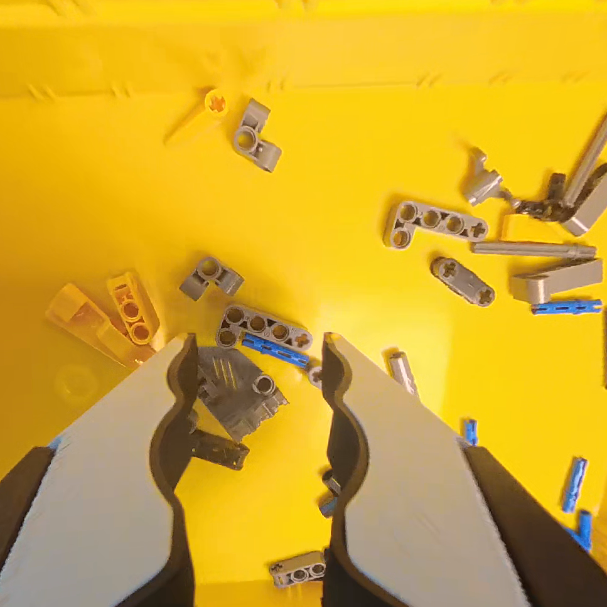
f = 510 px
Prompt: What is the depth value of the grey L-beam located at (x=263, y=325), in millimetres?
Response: 175 millimetres

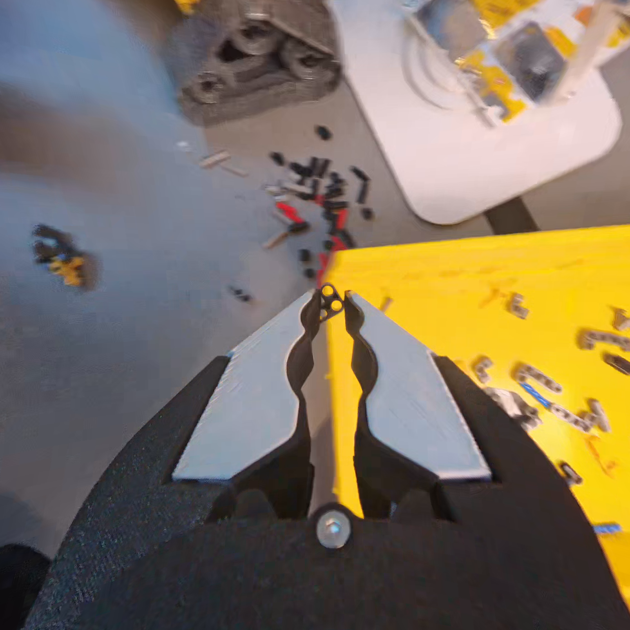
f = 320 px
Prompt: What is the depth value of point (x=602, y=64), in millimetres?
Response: 231 millimetres

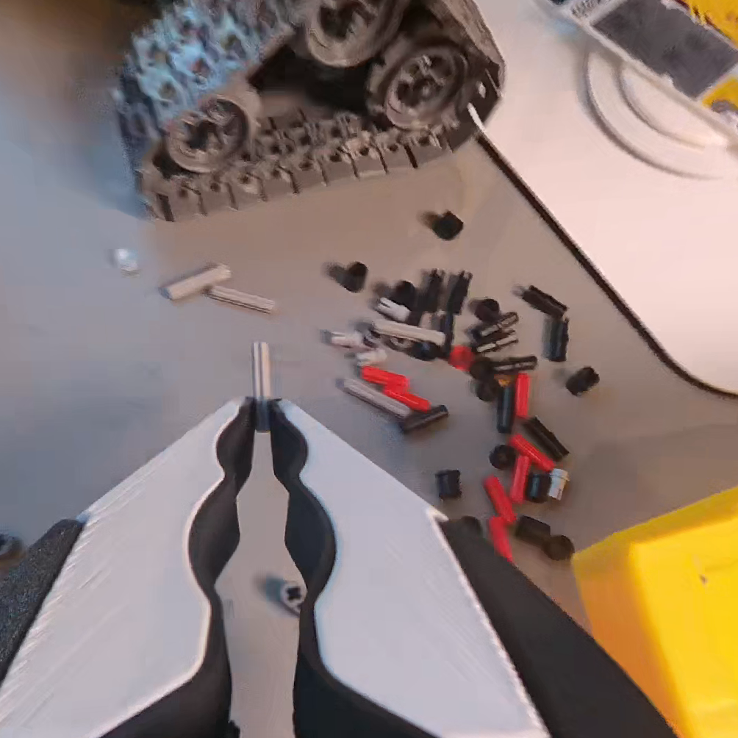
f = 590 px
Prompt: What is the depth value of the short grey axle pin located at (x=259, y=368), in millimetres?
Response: 155 millimetres

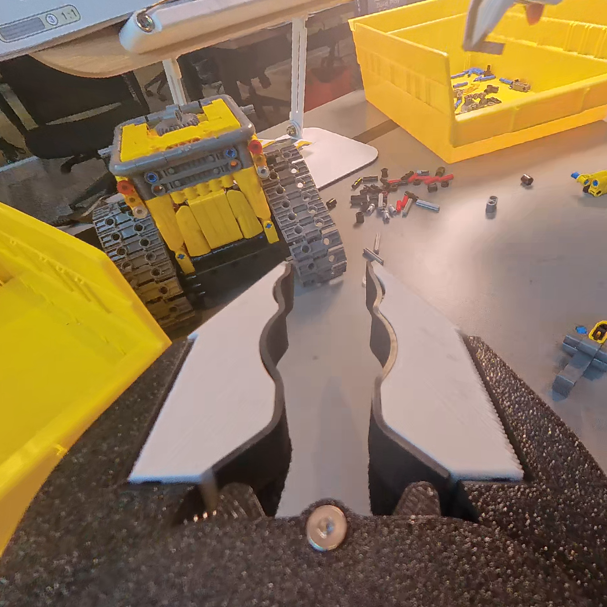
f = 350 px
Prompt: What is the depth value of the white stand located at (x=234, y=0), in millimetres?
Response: 273 millimetres

